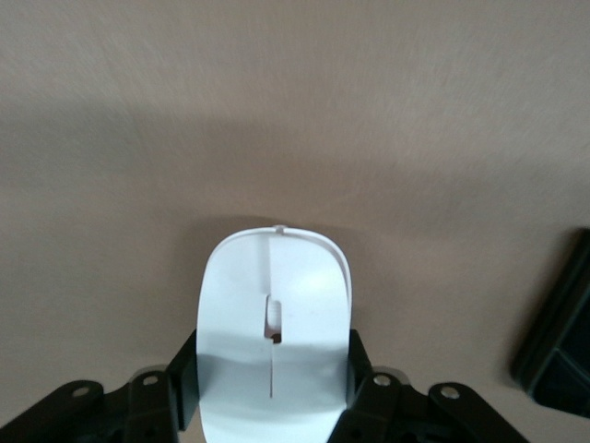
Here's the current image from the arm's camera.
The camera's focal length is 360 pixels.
- which farther point (450, 414) vs point (66, 270): point (66, 270)
- depth excess of point (86, 321) over point (363, 59): 0.028 meters
- viewer distance to point (201, 380): 0.136 meters
- point (456, 305) observed depth: 0.161 meters
- depth of point (536, 309): 0.162 meters
